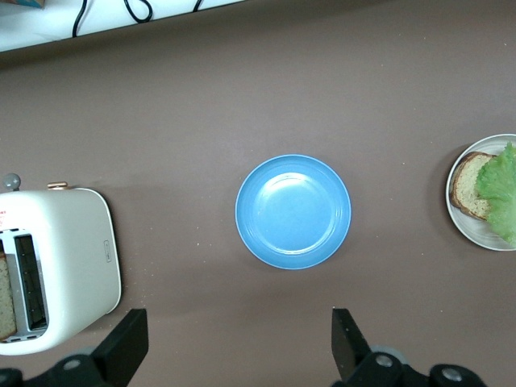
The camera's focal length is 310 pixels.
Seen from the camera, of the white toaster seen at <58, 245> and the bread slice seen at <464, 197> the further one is the bread slice.
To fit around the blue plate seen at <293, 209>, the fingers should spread 0.199 m.
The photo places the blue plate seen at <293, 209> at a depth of 0.553 m.
